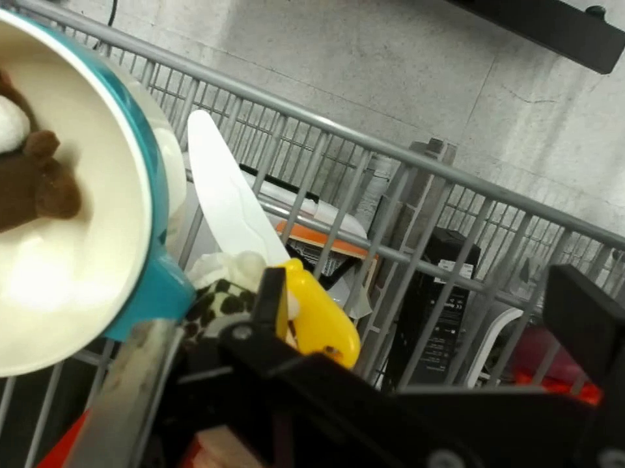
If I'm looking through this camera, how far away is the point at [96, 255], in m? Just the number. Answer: 0.218
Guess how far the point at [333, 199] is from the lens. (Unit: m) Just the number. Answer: 0.850
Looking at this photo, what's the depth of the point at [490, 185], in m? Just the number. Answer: 0.208
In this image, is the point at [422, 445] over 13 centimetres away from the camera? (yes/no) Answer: no
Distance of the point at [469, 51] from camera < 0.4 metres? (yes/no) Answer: no
